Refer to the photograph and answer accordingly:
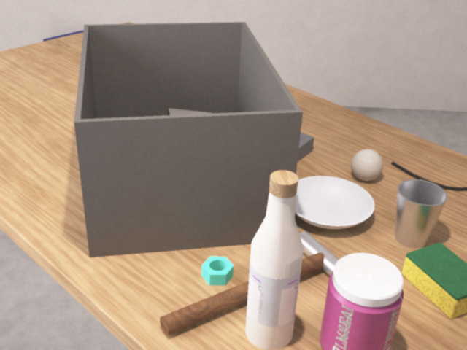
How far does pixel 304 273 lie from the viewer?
32.52 inches

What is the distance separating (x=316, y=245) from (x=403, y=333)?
0.18 meters

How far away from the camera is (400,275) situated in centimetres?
67.7

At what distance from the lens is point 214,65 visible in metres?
1.16

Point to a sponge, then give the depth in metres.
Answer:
(439,277), 0.794 metres

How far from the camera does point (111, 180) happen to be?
80.0cm

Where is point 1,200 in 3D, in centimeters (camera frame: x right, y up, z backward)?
(-38.2, -4.3, -97.5)

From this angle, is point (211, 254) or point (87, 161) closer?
point (87, 161)

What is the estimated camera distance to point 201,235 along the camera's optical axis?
877 mm

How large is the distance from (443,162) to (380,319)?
0.57 meters

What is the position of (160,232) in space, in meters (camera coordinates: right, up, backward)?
(-0.107, -0.084, -0.860)

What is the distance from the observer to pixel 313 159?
3.717 ft

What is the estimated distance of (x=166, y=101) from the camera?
1.18m

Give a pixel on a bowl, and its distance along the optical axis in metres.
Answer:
(332, 202), 1.002 metres

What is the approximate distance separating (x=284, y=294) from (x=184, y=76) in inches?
23.71

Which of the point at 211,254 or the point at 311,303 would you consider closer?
the point at 311,303

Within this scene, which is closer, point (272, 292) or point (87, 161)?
point (272, 292)

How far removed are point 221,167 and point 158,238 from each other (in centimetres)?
14.6

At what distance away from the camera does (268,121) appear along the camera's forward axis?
0.80m
